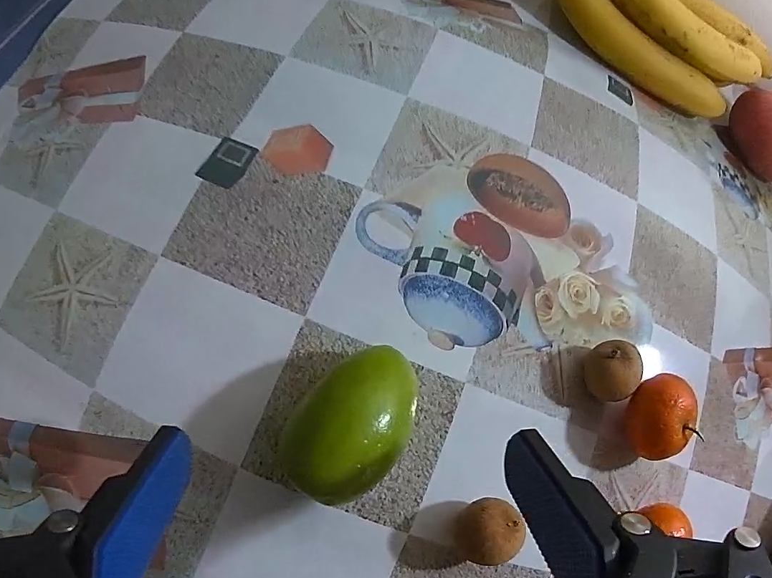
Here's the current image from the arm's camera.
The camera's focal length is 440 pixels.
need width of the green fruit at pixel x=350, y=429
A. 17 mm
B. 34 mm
B
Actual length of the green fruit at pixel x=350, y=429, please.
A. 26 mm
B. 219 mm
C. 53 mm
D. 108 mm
C
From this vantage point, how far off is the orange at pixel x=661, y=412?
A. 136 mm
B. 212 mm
A
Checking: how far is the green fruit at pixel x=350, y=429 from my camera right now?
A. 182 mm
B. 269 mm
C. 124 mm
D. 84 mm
C
